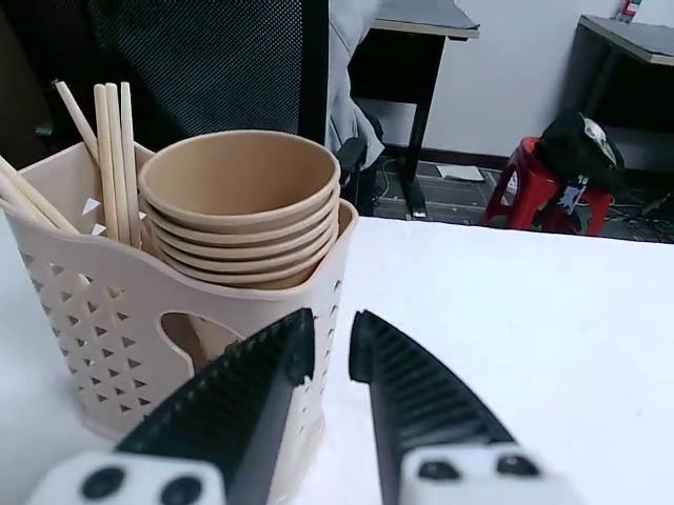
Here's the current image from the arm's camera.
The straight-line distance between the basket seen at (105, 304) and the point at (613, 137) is 2.45 metres.
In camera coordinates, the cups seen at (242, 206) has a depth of 0.21 metres.
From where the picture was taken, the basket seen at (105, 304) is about 0.22 metres away.
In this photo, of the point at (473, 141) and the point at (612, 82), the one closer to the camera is the point at (612, 82).
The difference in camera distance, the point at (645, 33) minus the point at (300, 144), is 1.61 metres.
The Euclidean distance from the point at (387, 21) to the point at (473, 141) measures 0.93 metres.
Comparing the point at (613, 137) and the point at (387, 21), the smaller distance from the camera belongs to the point at (387, 21).
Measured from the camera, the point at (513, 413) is 0.34 metres away.
